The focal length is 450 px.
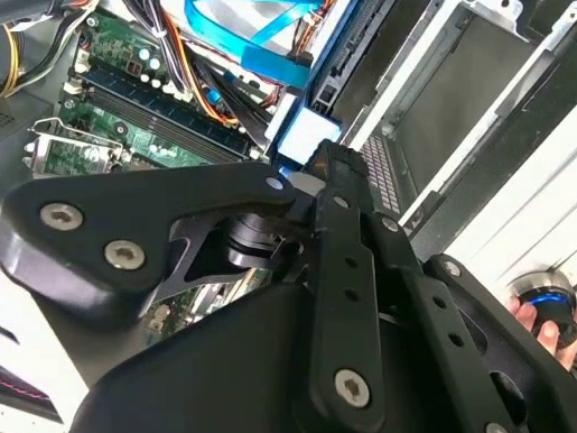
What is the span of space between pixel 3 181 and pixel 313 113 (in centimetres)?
27.3

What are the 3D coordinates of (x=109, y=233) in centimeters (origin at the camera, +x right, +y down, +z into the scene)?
(-3.0, 0.3, 7.5)

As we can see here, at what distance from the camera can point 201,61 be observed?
287 millimetres

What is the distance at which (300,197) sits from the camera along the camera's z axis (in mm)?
118

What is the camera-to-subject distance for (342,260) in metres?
0.091

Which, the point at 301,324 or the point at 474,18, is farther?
the point at 474,18

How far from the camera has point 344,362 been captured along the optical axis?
6.8cm

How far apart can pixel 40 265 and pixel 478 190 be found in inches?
7.20

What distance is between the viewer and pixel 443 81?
30.9 centimetres

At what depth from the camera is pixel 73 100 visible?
35.8 cm

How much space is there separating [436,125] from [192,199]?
235mm

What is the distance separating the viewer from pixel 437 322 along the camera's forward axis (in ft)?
0.286

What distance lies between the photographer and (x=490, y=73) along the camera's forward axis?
0.242m

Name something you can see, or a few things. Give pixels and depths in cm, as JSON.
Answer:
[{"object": "disk", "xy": [356, 40], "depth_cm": 18.8}]

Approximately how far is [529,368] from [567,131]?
340 mm

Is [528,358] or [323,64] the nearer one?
[528,358]

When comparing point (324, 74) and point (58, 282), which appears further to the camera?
point (324, 74)

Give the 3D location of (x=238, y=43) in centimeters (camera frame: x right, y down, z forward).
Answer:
(-1.8, -6.2, 15.8)
